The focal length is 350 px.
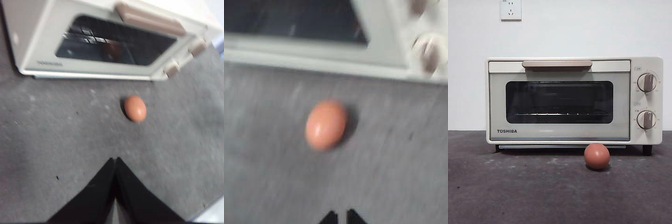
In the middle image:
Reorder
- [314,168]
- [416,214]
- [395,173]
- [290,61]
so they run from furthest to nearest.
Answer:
1. [290,61]
2. [314,168]
3. [395,173]
4. [416,214]

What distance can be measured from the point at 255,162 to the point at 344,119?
12.4 centimetres

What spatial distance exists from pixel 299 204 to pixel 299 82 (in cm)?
17.2

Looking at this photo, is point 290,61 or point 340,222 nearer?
point 340,222

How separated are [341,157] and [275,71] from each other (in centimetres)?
17.9

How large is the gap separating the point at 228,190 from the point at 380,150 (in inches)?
7.37

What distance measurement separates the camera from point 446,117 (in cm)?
37.1

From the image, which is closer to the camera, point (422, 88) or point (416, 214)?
point (416, 214)

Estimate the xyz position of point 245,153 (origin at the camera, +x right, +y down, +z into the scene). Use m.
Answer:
(-0.113, 0.052, 0.438)

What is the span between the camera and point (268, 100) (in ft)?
1.556

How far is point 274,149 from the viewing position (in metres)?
0.426

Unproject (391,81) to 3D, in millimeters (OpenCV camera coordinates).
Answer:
(66, -36, 422)

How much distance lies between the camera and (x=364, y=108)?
16.29 inches

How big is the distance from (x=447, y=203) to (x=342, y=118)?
0.141 m

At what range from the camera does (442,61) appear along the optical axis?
0.333 meters

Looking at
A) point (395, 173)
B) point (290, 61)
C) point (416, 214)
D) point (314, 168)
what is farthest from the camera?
point (290, 61)

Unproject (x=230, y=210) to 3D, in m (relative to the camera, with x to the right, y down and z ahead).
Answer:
(-0.121, 0.113, 0.399)

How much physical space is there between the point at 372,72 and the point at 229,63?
0.247m

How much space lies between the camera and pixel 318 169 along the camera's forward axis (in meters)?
0.389

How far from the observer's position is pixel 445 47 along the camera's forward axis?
316 mm

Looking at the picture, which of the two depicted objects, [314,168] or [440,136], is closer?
[440,136]

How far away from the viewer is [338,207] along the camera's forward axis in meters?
0.357

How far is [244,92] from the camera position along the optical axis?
0.498m
